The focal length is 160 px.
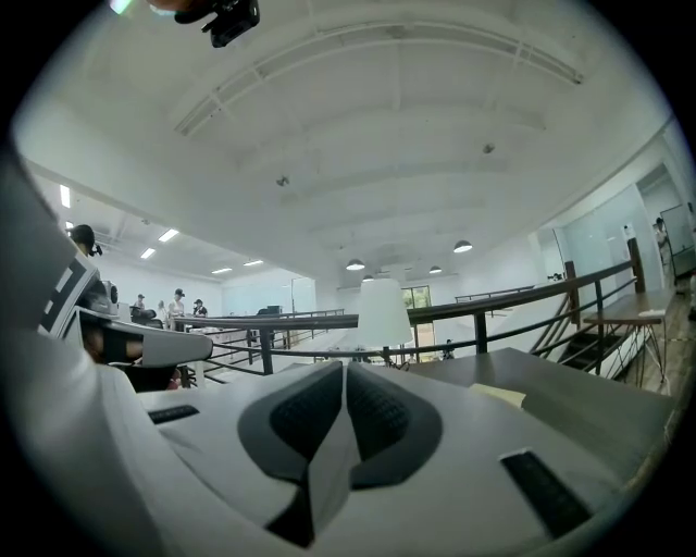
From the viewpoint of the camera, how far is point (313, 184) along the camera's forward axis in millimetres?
2950

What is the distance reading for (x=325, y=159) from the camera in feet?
7.889

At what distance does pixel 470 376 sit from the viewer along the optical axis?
18.10 inches

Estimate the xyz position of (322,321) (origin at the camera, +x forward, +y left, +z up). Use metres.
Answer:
(0.944, 0.152, -0.259)

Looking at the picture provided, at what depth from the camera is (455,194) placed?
10.856 ft

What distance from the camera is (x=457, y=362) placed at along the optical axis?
61.9cm

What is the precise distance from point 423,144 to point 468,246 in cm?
257.8

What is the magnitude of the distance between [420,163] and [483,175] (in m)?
1.615

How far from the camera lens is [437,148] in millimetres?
2179

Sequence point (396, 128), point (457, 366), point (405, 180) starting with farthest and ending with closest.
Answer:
point (405, 180) > point (396, 128) > point (457, 366)

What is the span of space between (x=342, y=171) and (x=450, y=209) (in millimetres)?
3129

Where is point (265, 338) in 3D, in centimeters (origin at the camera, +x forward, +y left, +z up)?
(102.6, 56.8, -42.3)

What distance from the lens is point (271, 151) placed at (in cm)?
205.9

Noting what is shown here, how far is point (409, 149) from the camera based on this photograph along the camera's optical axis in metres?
2.260

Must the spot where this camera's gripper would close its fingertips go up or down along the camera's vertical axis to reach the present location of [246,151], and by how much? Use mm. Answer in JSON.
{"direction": "up", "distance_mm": 2014}

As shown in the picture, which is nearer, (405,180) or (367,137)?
(367,137)

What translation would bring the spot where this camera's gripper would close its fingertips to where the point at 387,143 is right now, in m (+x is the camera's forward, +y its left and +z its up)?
(2.043, -0.640, 2.207)

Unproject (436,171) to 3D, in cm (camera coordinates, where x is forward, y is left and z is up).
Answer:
(271.4, -177.4, 213.5)

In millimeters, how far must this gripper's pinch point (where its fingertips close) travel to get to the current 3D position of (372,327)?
319

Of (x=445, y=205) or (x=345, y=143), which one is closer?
(x=345, y=143)

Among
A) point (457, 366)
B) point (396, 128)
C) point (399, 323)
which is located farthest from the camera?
point (396, 128)

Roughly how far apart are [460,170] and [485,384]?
385.6 centimetres

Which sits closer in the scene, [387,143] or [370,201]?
[387,143]

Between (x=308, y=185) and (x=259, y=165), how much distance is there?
3.290 ft

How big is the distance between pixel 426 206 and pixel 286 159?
3395 mm

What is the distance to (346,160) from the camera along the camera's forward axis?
2470mm
